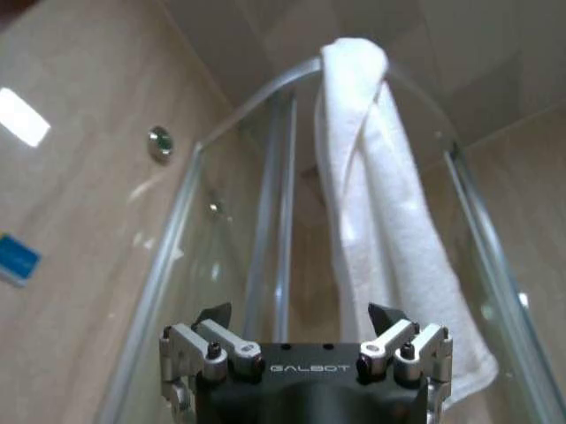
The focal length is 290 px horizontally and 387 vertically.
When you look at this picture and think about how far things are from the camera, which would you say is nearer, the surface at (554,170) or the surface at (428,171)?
the surface at (554,170)
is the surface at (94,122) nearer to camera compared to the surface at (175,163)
yes
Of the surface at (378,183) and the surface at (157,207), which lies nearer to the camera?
the surface at (378,183)
